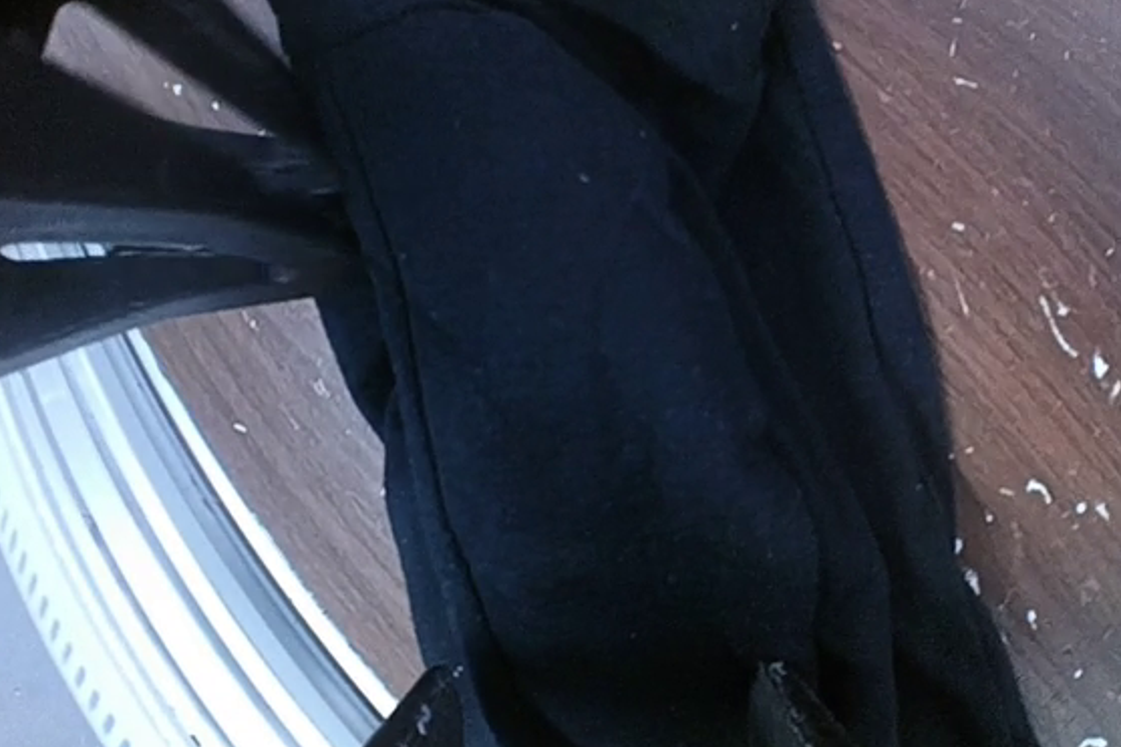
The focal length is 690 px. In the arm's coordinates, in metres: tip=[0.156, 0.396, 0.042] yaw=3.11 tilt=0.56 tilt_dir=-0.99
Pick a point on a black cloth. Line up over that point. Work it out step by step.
Black cloth: at (632, 337)
Where the gripper would land: (607, 699)
Error right in the picture ≈ 0.006 m
Error up in the picture ≈ 0.054 m
Picture right, in the arm's axes = (cos(yaw), sin(yaw)) = (cos(3.11), sin(3.11)) = (-1.000, 0.032)
Picture up, in the arm's axes = (-sin(yaw), cos(yaw)) = (-0.032, -1.000)
Move = error right * picture right + error up * picture up = 0.006 * (-1.000, 0.032) + 0.054 * (-0.032, -1.000) = (-0.008, -0.054) m
Target = tip + move = (0.156, 0.396) + (-0.008, -0.054) = (0.148, 0.342) m
Distance to move = sqrt((-0.008)^2 + (-0.054)^2) = 0.055 m
Lined up already (within 0.02 m)? 0.055 >= 0.02, so no
